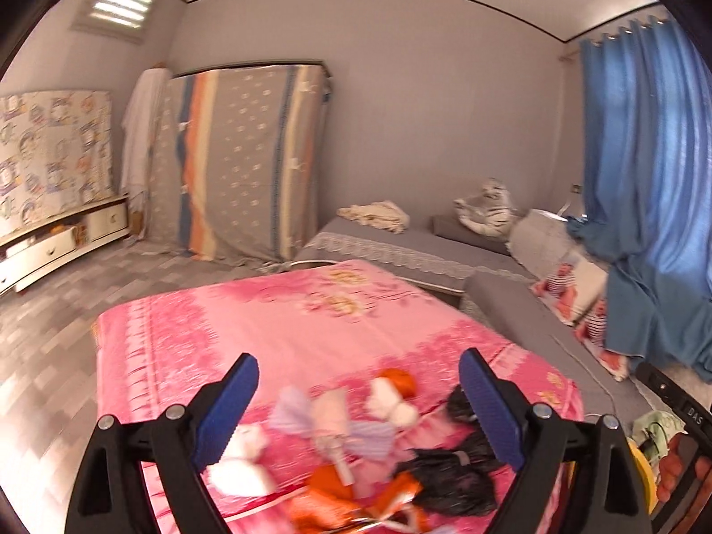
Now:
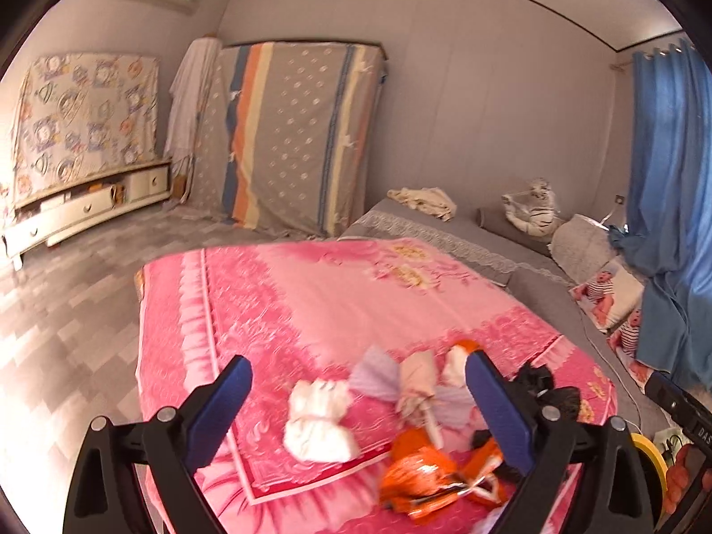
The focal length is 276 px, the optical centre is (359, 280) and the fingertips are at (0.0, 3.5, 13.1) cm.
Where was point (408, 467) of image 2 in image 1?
[304, 505]
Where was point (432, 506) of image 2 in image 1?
out of view
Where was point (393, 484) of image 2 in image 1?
[299, 517]
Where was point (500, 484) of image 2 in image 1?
[422, 514]
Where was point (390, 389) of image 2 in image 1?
[308, 427]
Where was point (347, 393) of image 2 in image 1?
[260, 435]
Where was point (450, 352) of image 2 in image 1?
[373, 384]
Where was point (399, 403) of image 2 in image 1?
[313, 440]
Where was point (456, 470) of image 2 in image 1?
[363, 505]
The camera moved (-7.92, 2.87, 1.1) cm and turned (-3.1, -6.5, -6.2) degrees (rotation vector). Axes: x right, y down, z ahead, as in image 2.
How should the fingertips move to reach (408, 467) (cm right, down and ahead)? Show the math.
Match in image 1: (304, 505)
Lens distortion: too large to triangulate
Estimated depth ≈ 16.7 cm
Right of the camera ≈ 3.6 cm
Down from the camera ≈ 13.8 cm
From the fingertips = (right, down, depth) - fingertips = (3.6, 13.8, 16.7) - (0.0, 3.5, 13.1) = (3.6, 10.3, 3.6) cm
Between the fingers? no
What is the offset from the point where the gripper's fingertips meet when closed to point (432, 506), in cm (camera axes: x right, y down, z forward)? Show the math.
Match in image 1: out of view, so can't triangulate
Estimated depth ≈ 15.4 cm
Right of the camera ≈ 5.7 cm
Down from the camera ≈ 17.5 cm
From the fingertips = (right, down, depth) - fingertips = (5.7, 17.5, 15.4) - (0.0, 3.5, 13.1) = (5.7, 14.0, 2.3) cm
Between the fingers? no
